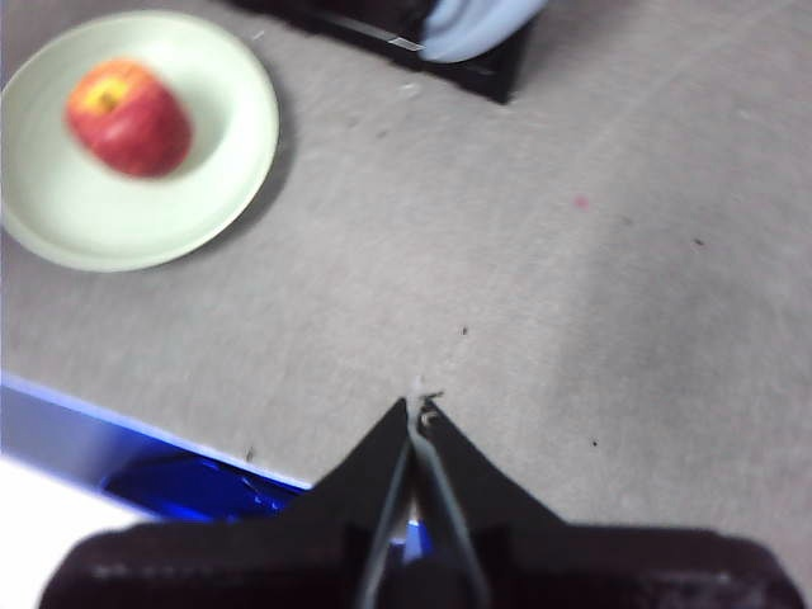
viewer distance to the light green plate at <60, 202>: 405 millimetres
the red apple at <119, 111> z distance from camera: 356 millimetres
